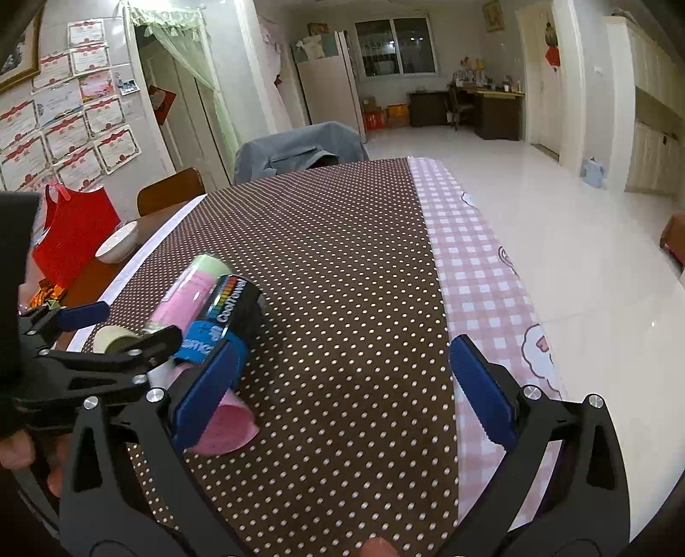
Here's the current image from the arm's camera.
[INFO] closer to camera (the spot at pixel x=500, y=126 vs the spot at pixel x=419, y=55): spot at pixel x=500, y=126
[INFO] camera-to-spot at pixel x=513, y=112 distance (m): 2.59
[INFO] camera range to the spot at pixel x=510, y=158 (m): 2.36
